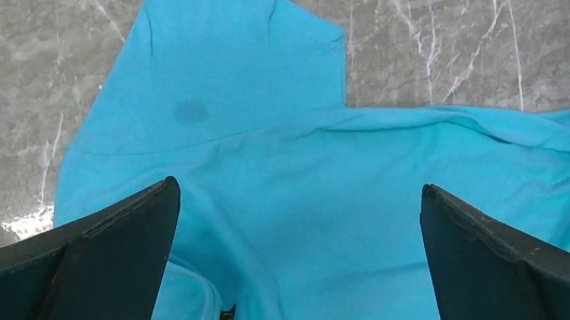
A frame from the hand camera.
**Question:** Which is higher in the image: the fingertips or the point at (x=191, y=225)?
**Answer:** The fingertips.

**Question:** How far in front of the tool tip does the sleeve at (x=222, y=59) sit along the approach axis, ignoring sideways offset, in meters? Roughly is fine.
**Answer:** About 0.18 m.

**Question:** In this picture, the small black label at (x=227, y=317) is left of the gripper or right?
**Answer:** Left.

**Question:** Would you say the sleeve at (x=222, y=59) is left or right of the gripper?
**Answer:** Left.

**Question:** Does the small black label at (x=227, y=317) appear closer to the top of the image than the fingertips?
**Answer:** No.

